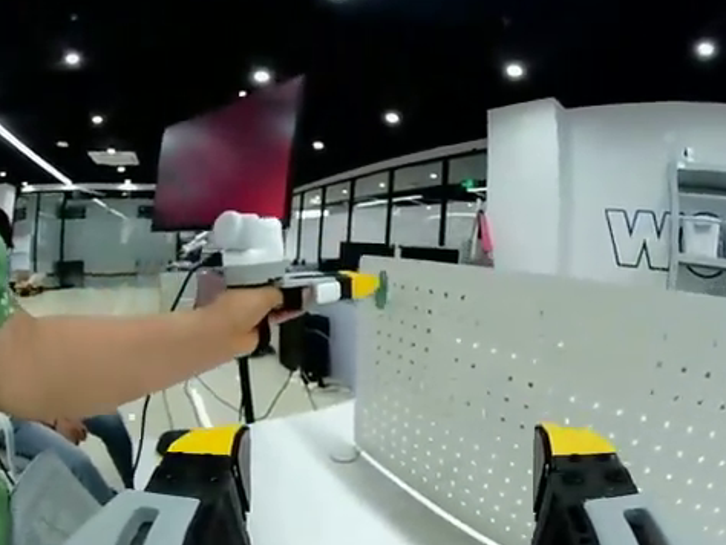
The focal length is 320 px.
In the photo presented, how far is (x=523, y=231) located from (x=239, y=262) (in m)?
2.575

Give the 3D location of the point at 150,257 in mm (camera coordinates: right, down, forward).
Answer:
(-3845, -278, 4938)

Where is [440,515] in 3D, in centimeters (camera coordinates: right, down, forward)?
(10.7, 36.5, 37.5)

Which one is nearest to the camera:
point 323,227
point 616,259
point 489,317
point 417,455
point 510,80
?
point 489,317

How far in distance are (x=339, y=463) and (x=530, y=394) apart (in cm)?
38.9

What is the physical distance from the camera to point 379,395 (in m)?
0.500

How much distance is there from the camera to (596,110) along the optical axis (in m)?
2.017

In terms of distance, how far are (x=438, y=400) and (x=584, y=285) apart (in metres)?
0.239

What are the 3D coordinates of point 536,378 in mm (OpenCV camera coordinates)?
(175, 109, 282)

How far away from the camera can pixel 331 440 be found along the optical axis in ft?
1.950

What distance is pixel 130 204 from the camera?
187.38 inches

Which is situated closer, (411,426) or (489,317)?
(489,317)

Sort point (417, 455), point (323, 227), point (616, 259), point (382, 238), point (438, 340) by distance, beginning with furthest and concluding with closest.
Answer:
1. point (323, 227)
2. point (382, 238)
3. point (616, 259)
4. point (417, 455)
5. point (438, 340)

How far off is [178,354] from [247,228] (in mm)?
138

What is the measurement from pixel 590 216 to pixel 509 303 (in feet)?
8.436

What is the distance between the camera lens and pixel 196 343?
0.274m

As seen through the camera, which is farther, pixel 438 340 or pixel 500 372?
pixel 438 340

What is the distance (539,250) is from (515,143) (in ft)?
3.214

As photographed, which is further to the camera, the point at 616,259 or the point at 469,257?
the point at 469,257

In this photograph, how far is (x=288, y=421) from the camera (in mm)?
654

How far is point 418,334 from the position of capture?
1.393 ft

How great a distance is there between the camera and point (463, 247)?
2815mm

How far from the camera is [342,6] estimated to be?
187.4 centimetres
